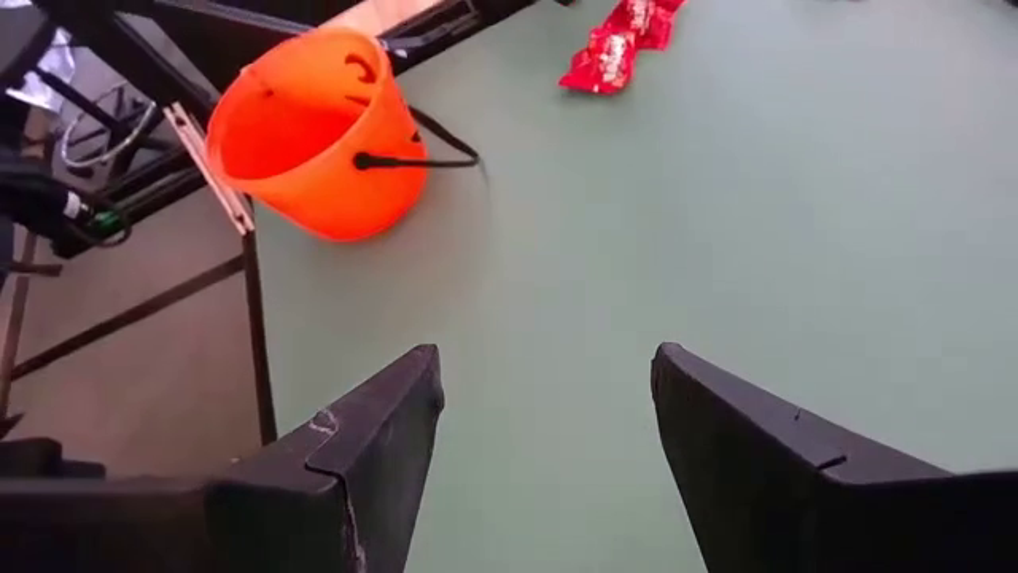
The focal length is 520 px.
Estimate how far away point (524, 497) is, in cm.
38.0
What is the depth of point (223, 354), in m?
1.654
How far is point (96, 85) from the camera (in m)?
2.484
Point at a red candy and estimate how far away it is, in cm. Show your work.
Pixel: (598, 74)
Endpoints: (576, 55), (632, 66)
Size in the image = sqrt((632 - 576)^2 + (66 - 55)^2) = 57 px
Actual size: about 5.7 cm
Distance = focal length * actual size / size in the image = 520 * 5.7 / 57 = 52.0 cm
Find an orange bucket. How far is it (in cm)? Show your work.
Pixel: (312, 113)
Endpoints: (273, 50), (352, 239)
Size in the image = sqrt((352 - 273)^2 + (239 - 50)^2) = 205 px
Actual size: about 19.7 cm
Distance = focal length * actual size / size in the image = 520 * 19.7 / 205 = 50.0 cm
